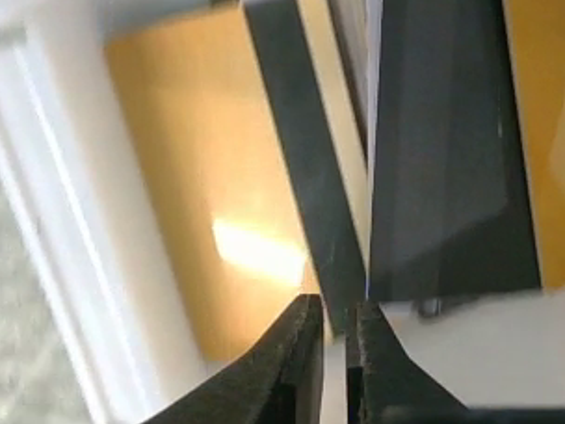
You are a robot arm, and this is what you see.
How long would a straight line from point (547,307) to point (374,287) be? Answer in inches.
The actual distance between point (547,307) and point (374,287) is close to 2.1 inches.
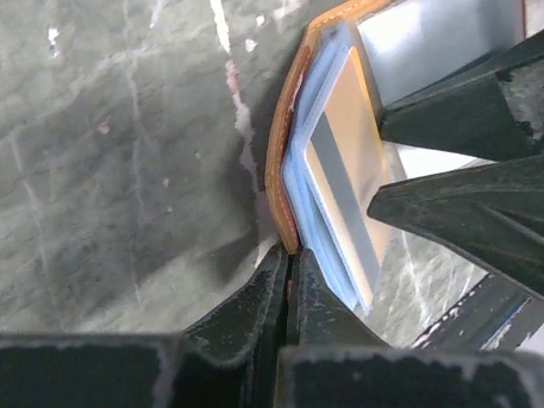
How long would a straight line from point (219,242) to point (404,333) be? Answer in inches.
The actual distance between point (219,242) and point (404,333) is close to 6.1 inches.
